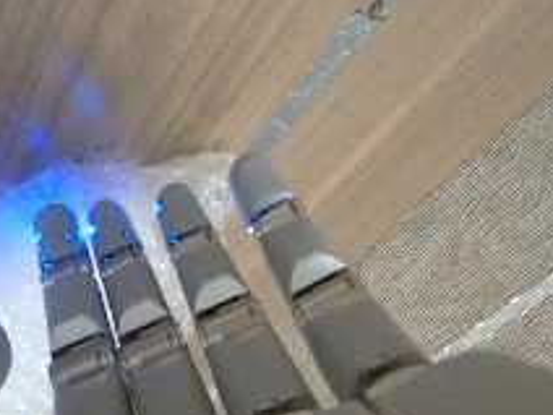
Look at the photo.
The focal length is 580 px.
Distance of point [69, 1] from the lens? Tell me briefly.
The depth is 12.9 cm.
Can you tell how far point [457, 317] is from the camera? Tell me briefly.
I'd estimate 49.2 cm.
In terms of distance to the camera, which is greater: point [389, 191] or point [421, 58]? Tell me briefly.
I'd go with point [389, 191].
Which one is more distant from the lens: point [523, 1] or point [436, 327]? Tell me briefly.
I'd go with point [436, 327].
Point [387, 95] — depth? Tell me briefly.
Roughly 28.8 cm.
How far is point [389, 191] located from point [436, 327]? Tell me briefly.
Roughly 14.1 cm.
